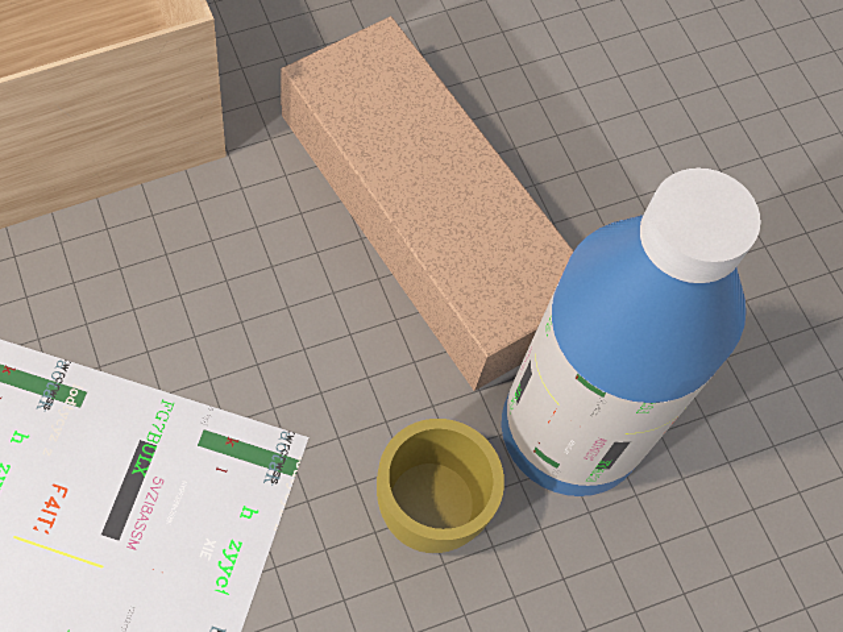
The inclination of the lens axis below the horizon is 64°.
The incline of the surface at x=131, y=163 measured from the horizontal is 90°.
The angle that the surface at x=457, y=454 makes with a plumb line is 7°.
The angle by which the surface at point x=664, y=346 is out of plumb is 25°.
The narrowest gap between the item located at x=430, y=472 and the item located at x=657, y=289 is 15 mm.
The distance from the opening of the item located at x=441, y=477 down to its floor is 33 mm.
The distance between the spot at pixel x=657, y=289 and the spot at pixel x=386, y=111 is 194 mm.
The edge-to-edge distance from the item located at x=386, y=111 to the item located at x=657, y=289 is 4 mm.
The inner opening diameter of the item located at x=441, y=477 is 39 mm.
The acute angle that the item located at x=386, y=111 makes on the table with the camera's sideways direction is 57°.
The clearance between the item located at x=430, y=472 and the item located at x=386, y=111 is 29 mm.
